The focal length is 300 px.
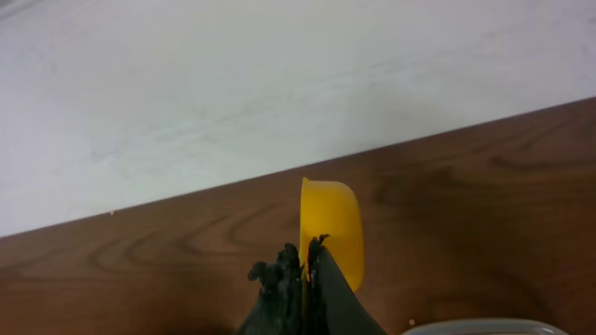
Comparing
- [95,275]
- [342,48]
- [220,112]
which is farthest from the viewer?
[95,275]

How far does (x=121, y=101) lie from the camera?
1.363ft

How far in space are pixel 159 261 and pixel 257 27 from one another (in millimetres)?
401

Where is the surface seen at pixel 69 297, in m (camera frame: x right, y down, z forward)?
(-0.391, 0.228, 0.518)

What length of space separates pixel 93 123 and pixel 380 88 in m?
0.42

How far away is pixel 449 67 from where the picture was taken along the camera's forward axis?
397 millimetres

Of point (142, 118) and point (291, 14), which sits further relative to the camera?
point (142, 118)

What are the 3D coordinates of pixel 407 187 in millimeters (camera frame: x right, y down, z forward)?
(165, 32, 443)

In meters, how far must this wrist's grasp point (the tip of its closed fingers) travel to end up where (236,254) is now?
0.39

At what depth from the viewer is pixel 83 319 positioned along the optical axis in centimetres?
48.1

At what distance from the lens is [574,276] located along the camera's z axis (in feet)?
1.04

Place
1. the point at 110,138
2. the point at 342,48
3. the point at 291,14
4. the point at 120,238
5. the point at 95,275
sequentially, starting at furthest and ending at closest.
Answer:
the point at 120,238, the point at 95,275, the point at 110,138, the point at 342,48, the point at 291,14

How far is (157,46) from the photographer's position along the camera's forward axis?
0.36 metres

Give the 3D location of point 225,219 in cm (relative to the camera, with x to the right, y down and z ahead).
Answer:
(-11.8, 9.1, 51.3)

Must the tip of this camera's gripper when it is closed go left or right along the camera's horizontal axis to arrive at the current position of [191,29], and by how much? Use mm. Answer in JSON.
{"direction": "left", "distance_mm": 120}

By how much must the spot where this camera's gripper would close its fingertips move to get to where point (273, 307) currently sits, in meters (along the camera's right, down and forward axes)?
(-0.005, -0.004, -0.029)

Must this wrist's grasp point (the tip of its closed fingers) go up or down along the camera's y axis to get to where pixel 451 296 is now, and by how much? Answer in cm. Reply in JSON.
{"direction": "down", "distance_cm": 11.4}

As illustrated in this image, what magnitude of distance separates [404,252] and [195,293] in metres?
0.31

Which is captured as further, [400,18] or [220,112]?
[220,112]

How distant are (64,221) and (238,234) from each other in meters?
0.44

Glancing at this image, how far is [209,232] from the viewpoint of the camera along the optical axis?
0.51 m

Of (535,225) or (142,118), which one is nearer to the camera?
(535,225)

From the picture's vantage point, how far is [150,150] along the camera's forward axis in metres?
0.49

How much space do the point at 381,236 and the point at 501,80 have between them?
0.27 m

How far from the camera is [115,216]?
1.992ft

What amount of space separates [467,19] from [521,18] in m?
0.07

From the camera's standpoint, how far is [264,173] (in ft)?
1.78
